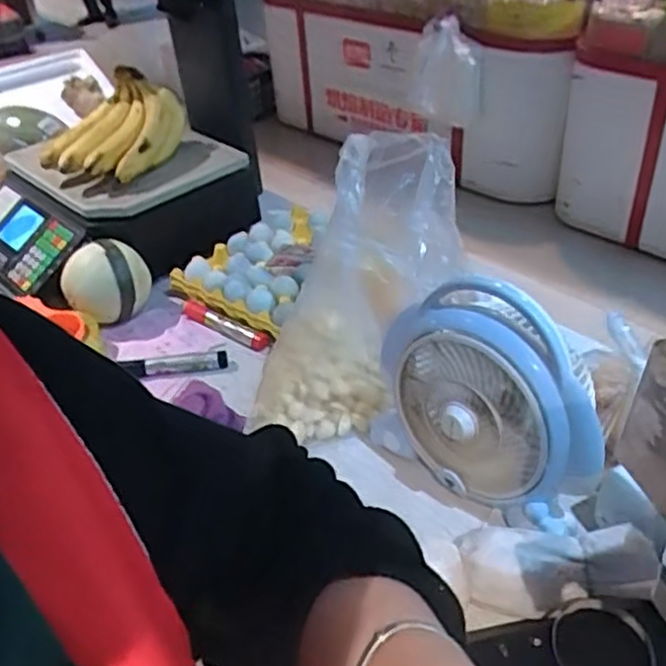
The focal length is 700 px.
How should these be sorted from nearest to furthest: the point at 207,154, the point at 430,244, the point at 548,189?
the point at 430,244 < the point at 207,154 < the point at 548,189

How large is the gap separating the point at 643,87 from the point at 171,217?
134.4 cm

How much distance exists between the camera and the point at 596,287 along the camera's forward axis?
8.526 feet

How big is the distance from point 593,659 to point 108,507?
483 mm

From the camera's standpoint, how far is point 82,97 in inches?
60.96

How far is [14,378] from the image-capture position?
0.721ft

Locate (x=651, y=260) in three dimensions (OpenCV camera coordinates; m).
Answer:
(1.044, -0.238, 2.294)

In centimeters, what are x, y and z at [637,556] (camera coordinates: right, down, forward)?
(27.1, 19.9, 62.2)

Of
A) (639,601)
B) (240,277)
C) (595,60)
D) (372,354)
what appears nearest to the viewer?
(639,601)

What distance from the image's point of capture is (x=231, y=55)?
1.29 metres

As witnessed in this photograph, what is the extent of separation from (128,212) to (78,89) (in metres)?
0.61

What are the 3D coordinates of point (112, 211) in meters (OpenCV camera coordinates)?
(-0.347, -0.190, 1.101)

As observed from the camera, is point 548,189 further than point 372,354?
Yes

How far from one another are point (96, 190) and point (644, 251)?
186.6 centimetres

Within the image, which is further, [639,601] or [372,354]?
[372,354]

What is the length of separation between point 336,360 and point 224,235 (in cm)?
36.4

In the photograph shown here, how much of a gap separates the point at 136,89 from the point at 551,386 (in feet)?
2.91

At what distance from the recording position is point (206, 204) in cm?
118.5

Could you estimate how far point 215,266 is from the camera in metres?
1.14

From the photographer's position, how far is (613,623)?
0.59 meters

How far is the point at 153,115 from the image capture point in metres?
1.20

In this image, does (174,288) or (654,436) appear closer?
(654,436)

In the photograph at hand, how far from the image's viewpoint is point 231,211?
3.996 feet
